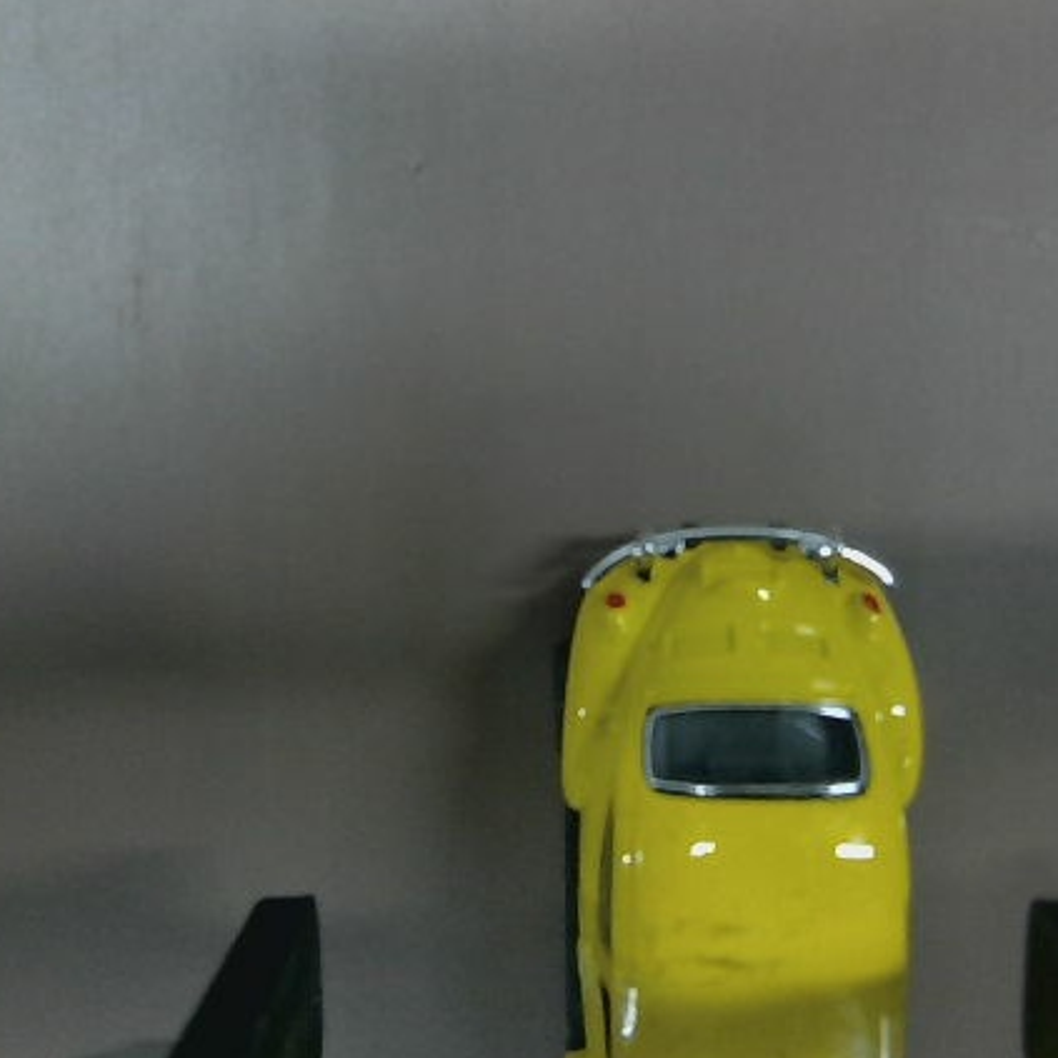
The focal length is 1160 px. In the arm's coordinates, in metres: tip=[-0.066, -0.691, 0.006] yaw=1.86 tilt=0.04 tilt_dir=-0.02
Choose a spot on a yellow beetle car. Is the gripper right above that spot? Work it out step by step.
Yellow beetle car: at (741, 731)
Going straight down, the gripper lands at: (661, 927)
Gap right in the picture ≈ 0.007 m
Gap up in the picture ≈ 0.037 m
Picture right, in the arm's axes = (cos(yaw), sin(yaw)) = (cos(1.86), sin(1.86)) = (-0.285, 0.958)
Picture up, in the arm's axes = (-sin(yaw), cos(yaw)) = (-0.958, -0.285)
Move = gap right · picture right + gap up · picture up = 0.007 · (-0.285, 0.958) + 0.037 · (-0.958, -0.285) = (-0.037, -0.004) m
New position = tip + move = (-0.066, -0.691) + (-0.037, -0.004) = (-0.103, -0.695) m
Length of the move = √((-0.037)² + (-0.004)²) = 0.037 m
Lined up (within 0.02 m)? 0.037 ≥ 0.02, so no
